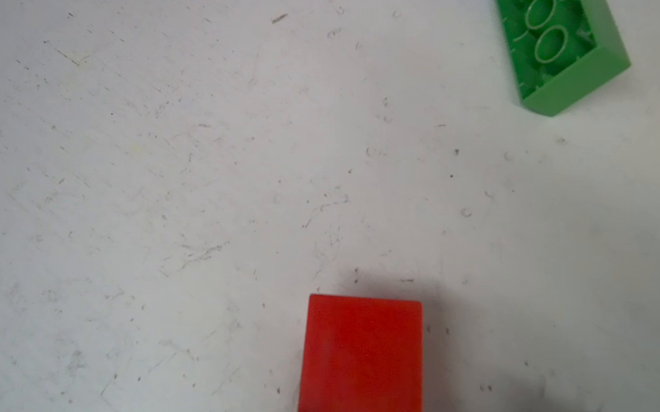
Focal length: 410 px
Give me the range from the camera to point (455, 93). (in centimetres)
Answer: 17.6 centimetres or so.
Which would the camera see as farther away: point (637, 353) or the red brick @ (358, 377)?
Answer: Point (637, 353) sits farther back.
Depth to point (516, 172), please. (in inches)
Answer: The camera is 6.2 inches from point (516, 172).
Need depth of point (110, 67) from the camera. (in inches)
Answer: I'd estimate 7.9 inches.
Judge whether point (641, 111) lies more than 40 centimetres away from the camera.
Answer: No
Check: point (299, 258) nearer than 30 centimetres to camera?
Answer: Yes
